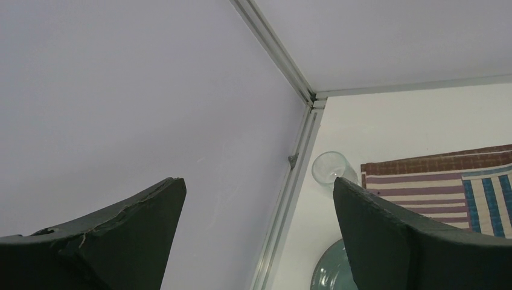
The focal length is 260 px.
Query: From the jaws, how far left or right is the teal plate near (331, 278) in inches? Roughly is fine. Leave out the unit. Use signs: + is right.
Result: 5
Query: Which direction, left or right, aligns the end effector with the placemat near (448, 185)?
Result: right
Query: What's the z-distance of the teal plate near (331, 278) from the camera in inches? Roughly is fine. Leave out the unit.
Result: 19
Query: Estimate depth: the placemat near (448, 185). Answer in inches. Roughly is fine. Leave out the unit.
Result: 18
